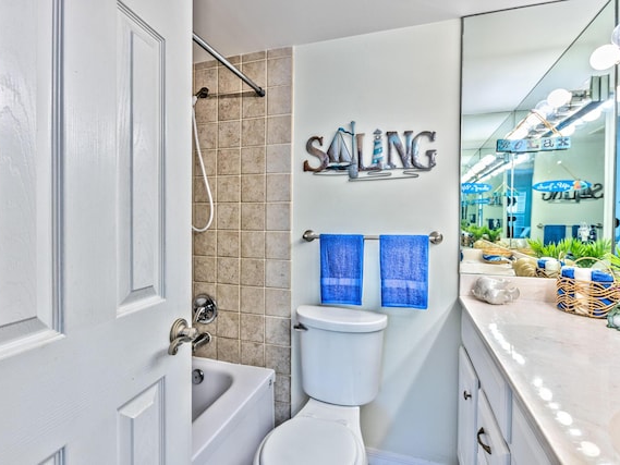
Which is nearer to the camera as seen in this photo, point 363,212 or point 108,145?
point 108,145

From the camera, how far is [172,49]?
2.49 feet

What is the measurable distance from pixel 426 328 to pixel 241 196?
119cm

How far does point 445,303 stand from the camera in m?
1.59

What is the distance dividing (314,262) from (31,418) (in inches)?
53.1

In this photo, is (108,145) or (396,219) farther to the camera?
(396,219)

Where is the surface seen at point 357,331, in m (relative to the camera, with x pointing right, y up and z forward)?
(0.22, -0.46, 1.49)

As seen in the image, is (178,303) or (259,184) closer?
(178,303)

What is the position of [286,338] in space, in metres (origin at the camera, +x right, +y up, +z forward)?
(-0.13, -0.58, 1.74)

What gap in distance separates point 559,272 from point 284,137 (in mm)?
1451

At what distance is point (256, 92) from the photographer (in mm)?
1728

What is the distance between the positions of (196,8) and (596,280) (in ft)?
6.60

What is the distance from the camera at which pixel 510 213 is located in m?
1.56

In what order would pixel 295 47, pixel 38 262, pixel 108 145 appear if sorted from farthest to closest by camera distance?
pixel 295 47
pixel 108 145
pixel 38 262

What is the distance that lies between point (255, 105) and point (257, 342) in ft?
4.34

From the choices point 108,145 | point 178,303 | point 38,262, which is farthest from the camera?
point 178,303

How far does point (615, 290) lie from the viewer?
126 centimetres

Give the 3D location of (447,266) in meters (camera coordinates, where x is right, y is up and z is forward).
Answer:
(0.67, -0.16, 1.59)

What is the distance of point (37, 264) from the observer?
47 cm

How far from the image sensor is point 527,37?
1501 millimetres

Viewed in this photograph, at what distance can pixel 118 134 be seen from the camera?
602 mm

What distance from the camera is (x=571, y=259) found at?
1.48 m

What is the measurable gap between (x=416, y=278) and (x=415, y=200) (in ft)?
1.24
